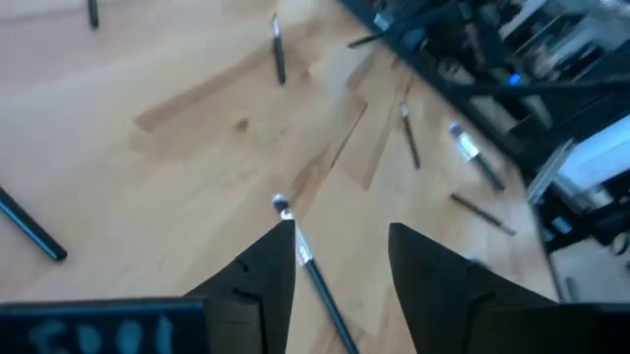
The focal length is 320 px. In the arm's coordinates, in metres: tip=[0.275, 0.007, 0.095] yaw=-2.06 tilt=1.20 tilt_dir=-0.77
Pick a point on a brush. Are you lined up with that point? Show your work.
Brush: at (307, 258)
Going straight down, the gripper lands at: (246, 309)
Gap right in the picture ~ 0.034 m
Gap up in the picture ~ 0.038 m
Picture right, in the arm's axes = (cos(yaw), sin(yaw)) = (cos(-2.06), sin(-2.06)) = (-0.470, -0.883)
Picture up, in the arm's axes = (-sin(yaw), cos(yaw)) = (0.883, -0.470)
Move = gap right * picture right + gap up * picture up = 0.034 * (-0.470, -0.883) + 0.038 * (0.883, -0.470) = (0.018, -0.048) m
Goal = tip + move = (0.275, 0.007) + (0.018, -0.048) = (0.293, -0.041) m
Length of the move = sqrt(0.018**2 + (-0.048)**2) = 0.051 m
Lined up (within 0.02 m)? 0.051 >= 0.02, so no
